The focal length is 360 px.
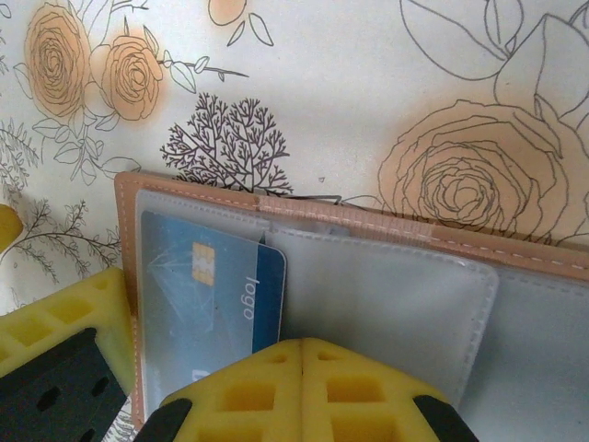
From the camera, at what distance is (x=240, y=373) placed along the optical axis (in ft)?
0.238

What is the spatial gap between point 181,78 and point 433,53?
70 mm

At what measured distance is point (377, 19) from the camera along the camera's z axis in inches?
3.06

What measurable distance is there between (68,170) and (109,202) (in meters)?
0.026

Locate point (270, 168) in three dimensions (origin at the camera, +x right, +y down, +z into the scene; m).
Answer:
(-0.007, -0.014, 0.097)

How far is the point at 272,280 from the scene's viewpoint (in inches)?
3.80

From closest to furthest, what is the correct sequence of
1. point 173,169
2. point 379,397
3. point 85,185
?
point 379,397
point 173,169
point 85,185

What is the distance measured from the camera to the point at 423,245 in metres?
0.080

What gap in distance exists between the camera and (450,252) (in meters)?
0.078

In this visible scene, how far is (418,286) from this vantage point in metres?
0.082

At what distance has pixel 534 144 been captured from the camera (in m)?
0.069

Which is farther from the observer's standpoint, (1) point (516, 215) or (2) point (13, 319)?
(2) point (13, 319)

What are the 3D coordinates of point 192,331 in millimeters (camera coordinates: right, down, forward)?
(-33, 35, 113)

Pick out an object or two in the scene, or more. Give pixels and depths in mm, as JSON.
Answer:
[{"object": "tabletop", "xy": [368, 74], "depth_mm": 81}, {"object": "open tan-brown leather card holder", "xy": [386, 295], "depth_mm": 86}, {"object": "thin blue rectangular credit card", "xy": [208, 295], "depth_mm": 107}]

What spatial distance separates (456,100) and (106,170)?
0.117m

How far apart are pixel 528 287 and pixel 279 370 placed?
0.175 feet

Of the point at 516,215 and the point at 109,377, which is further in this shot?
the point at 109,377

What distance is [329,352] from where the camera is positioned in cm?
8.2
